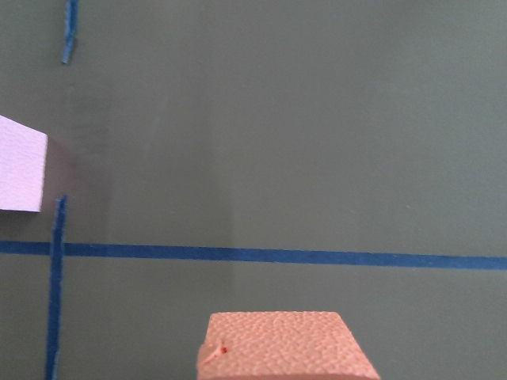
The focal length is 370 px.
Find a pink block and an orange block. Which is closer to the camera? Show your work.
Pink block: at (20, 165), depth ≈ 25.6 cm
Orange block: at (285, 347), depth ≈ 11.0 cm
Depths: 11.0 < 25.6
Closer to the camera: orange block
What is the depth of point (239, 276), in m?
0.270
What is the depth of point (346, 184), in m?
0.276
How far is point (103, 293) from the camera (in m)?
0.268
